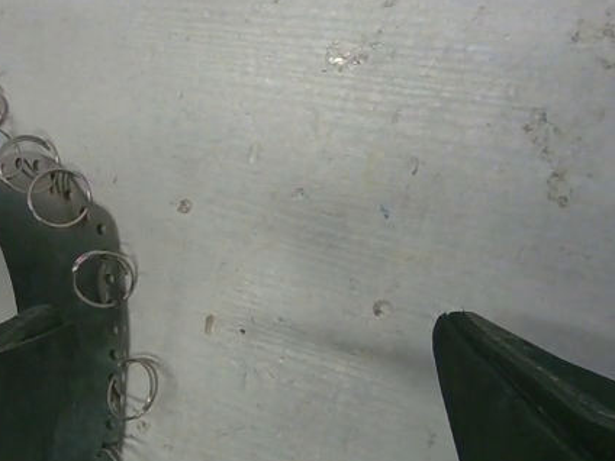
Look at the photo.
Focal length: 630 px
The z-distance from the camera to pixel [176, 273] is 22.7cm.
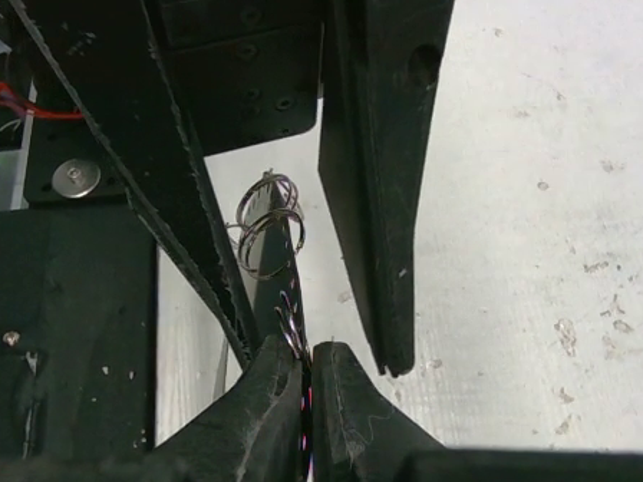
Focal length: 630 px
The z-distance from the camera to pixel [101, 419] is 32.2cm.
